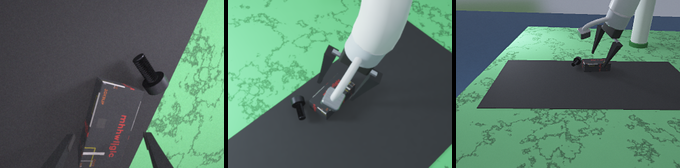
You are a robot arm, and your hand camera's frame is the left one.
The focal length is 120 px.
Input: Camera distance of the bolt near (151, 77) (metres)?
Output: Around 0.141 m
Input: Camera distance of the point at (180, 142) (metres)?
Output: Around 0.217 m
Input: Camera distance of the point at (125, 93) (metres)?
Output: Around 0.123 m
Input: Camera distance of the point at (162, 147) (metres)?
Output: Around 0.205 m
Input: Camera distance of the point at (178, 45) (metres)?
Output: Around 0.169 m
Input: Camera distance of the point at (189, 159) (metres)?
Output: Around 0.238 m
